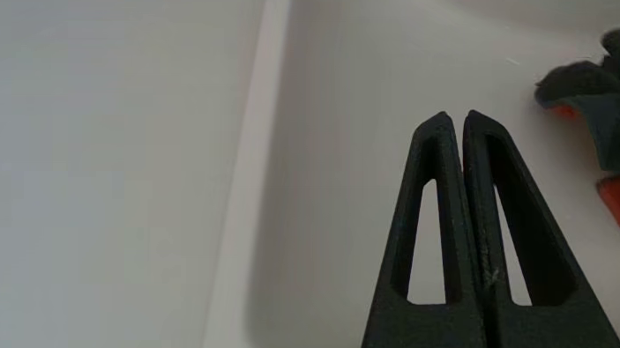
What's the camera's distance to pixel 168,344?
Answer: ~32.8 cm
Depth estimate for pixel 385,44, please.
Answer: ~42.6 cm
Depth of pixel 608,116 from the viewer?
Answer: ~32.9 cm
What's the depth of the sink basin at 415,10 in this frame?
Answer: ~44.2 cm
How far does pixel 33,95 lie from the point of view of this shot?
Answer: ~42.5 cm
Is pixel 267,211 out past 18 cm from the camera?
Answer: Yes
Tell me the distance from the viewpoint to pixel 556,145.
Answer: ~40.3 cm
